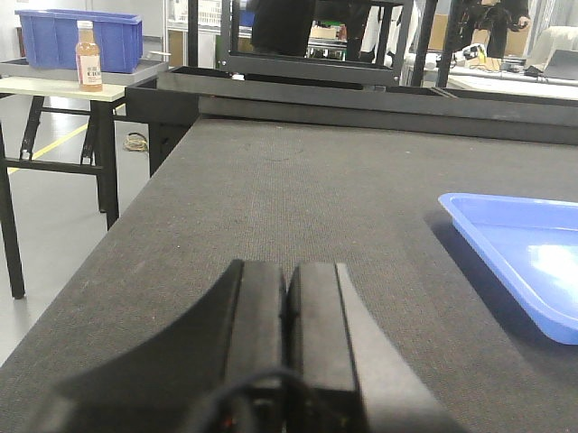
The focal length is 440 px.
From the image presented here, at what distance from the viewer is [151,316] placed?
1.087 ft

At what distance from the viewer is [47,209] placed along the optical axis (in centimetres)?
211.5

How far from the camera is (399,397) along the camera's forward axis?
6.8 cm

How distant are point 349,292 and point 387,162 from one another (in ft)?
2.236

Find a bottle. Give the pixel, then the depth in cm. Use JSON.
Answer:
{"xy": [88, 56], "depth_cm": 114.4}

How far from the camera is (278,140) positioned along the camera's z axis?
32.94 inches

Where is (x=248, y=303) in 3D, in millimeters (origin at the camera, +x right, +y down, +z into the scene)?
(-6, 21, 89)

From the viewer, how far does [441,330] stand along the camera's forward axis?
345 millimetres

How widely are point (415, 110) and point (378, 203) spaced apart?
438 millimetres

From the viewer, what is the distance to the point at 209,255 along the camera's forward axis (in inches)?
16.54

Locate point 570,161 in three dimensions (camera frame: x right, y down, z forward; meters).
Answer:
(0.549, -0.067, 0.845)

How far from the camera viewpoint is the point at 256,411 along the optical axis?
6.8 centimetres

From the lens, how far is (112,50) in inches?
52.97

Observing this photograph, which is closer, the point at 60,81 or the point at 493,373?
the point at 493,373

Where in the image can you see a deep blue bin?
[72, 36]

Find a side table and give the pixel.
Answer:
(54, 87)

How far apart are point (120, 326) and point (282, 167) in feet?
1.357

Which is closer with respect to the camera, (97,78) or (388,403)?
(388,403)

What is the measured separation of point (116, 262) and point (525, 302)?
13.11 inches

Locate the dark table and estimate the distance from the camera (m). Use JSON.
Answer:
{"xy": [271, 198], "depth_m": 0.568}

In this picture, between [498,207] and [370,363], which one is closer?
[370,363]
